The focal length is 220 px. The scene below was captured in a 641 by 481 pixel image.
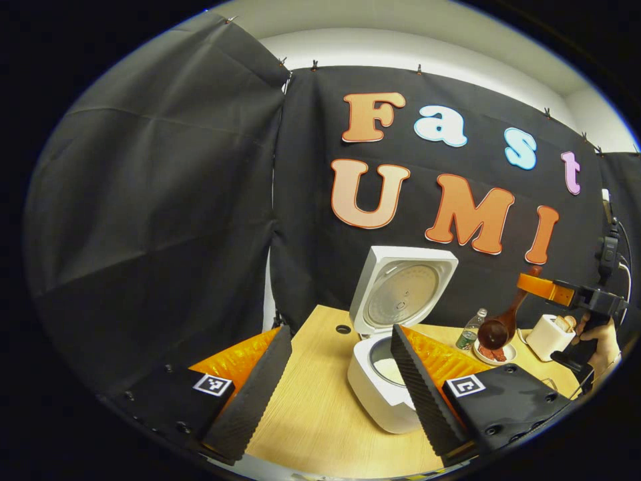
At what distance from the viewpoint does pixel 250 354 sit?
104 millimetres

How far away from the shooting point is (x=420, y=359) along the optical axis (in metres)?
0.090

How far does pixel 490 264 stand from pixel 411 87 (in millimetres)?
985

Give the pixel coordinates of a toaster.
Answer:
(549,336)

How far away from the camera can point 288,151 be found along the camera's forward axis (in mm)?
922

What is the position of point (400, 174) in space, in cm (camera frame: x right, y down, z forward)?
(31.4, -30.3, 77.0)

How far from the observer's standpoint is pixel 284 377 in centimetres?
44.5

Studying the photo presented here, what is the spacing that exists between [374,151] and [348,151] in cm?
11.4

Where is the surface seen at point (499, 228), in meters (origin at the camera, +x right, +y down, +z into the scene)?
(0.727, -0.062, 0.651)

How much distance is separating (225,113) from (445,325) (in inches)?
52.93

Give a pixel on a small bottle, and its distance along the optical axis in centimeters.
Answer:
(470,331), 48.0 centimeters

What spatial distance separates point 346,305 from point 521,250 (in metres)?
0.889

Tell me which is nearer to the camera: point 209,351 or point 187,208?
point 187,208

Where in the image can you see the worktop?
(313, 415)

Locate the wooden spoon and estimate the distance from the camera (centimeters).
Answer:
[501, 325], 27.1 centimeters

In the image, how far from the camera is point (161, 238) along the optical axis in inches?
18.75

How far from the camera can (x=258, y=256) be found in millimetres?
950

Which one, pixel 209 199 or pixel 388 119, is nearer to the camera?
pixel 209 199

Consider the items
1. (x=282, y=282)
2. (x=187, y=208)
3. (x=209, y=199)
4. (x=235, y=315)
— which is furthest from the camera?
(x=282, y=282)

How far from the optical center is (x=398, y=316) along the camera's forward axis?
0.456 metres

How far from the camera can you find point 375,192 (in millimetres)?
825

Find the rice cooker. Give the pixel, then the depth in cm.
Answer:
(380, 390), 27.7 cm
